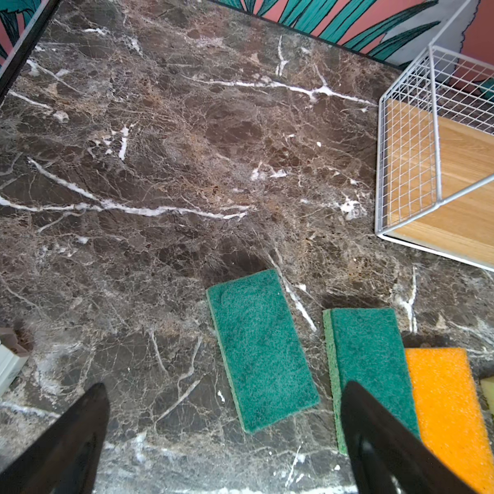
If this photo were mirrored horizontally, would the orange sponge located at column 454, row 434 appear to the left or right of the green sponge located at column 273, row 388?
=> Left
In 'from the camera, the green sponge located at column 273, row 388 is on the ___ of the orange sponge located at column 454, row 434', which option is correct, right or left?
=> Left
